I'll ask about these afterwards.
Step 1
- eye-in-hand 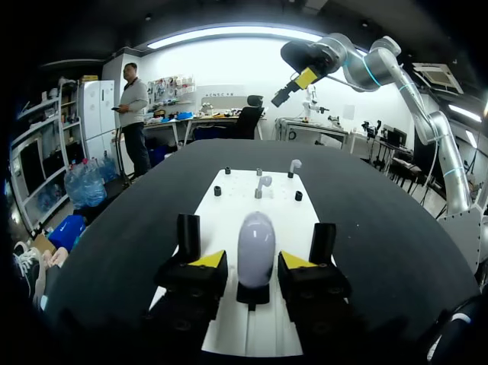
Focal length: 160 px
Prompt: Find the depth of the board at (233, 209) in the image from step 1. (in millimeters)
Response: about 209 millimetres

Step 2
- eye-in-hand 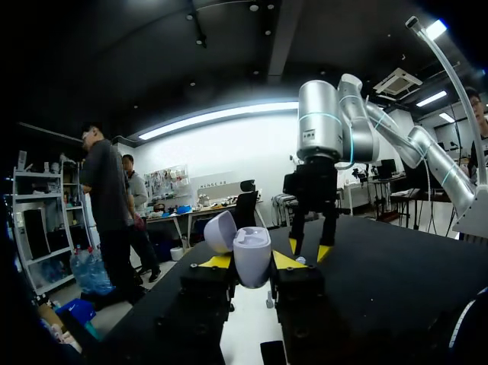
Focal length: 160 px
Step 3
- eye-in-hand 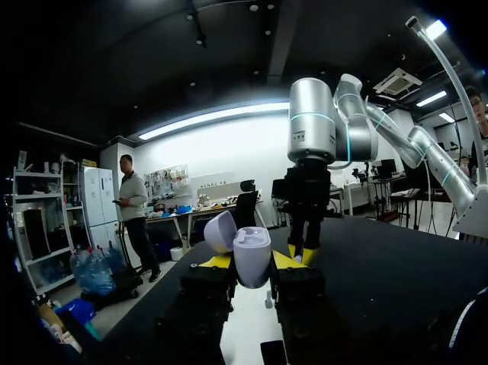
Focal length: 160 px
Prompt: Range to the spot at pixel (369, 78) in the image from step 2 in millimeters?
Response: about 2480 millimetres

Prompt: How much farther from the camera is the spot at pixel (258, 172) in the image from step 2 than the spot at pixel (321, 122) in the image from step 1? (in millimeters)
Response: 763 millimetres

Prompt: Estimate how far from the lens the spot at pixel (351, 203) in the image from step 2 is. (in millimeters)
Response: about 2622 millimetres

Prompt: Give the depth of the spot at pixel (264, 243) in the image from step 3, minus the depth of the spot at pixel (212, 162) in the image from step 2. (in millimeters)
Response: -3034 millimetres

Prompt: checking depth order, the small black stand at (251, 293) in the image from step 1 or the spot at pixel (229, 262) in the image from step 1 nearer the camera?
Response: the small black stand at (251, 293) in the image from step 1

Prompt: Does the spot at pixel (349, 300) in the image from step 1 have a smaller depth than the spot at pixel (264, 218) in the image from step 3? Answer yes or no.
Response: yes

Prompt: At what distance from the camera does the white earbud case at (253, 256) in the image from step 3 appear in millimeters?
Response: about 95 millimetres

